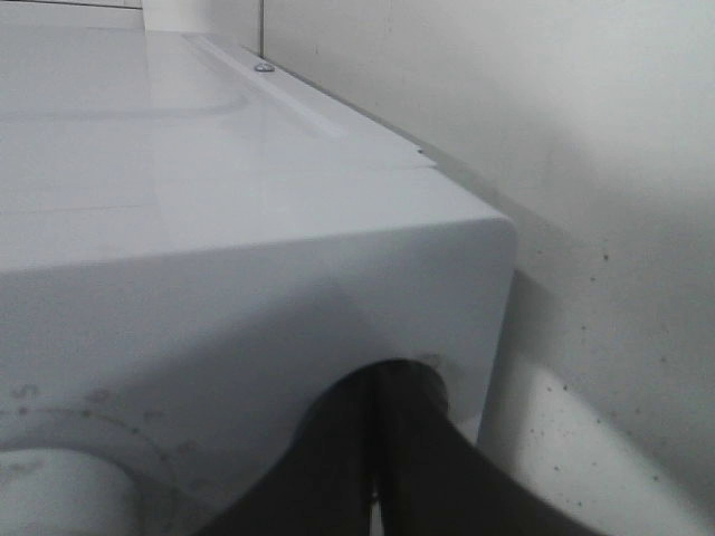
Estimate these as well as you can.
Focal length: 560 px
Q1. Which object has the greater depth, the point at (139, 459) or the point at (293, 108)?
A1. The point at (293, 108)

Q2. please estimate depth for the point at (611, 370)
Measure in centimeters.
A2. Approximately 11.2 centimetres

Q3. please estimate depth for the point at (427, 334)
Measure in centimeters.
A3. Approximately 10.5 centimetres

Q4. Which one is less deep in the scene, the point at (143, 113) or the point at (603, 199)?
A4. The point at (603, 199)

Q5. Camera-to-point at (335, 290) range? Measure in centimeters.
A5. Approximately 9.3 centimetres

